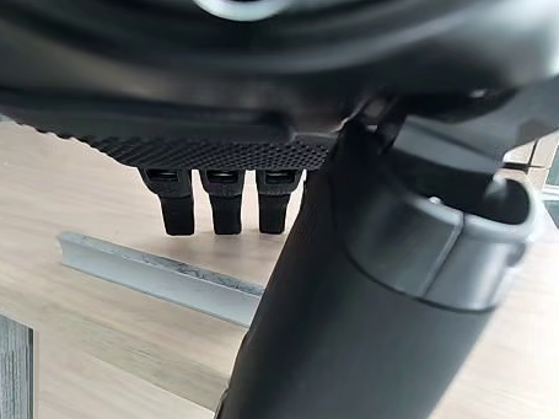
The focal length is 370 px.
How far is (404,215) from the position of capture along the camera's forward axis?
0.05 metres

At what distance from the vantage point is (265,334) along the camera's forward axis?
62 mm

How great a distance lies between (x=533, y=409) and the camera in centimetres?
10.0

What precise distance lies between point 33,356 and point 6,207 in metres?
0.81

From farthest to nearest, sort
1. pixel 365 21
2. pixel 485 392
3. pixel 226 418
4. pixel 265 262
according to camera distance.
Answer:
pixel 265 262
pixel 485 392
pixel 226 418
pixel 365 21

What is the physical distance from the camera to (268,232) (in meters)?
0.18

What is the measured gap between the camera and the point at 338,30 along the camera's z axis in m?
0.04

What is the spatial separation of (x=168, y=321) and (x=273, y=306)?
68 millimetres

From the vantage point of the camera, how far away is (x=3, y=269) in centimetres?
13.7

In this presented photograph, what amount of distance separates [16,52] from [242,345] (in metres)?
0.06

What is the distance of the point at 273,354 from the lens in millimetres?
60

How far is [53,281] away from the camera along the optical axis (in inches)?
5.17

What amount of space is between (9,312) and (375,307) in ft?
0.45

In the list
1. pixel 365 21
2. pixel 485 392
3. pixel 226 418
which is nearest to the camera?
pixel 365 21

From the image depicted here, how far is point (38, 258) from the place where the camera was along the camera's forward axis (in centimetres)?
14.7

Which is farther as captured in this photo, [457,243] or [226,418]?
[226,418]

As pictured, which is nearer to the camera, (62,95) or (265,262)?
(62,95)

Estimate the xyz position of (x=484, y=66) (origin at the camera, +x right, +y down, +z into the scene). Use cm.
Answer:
(2.5, -1.7, 4.8)

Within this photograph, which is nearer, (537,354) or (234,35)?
(234,35)

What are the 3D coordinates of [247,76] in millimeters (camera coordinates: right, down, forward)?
(-4, -17, 49)

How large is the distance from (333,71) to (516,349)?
12.0 cm

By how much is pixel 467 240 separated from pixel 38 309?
5.21 inches

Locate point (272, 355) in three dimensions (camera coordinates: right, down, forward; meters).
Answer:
(-0.001, 0.024, 0.060)
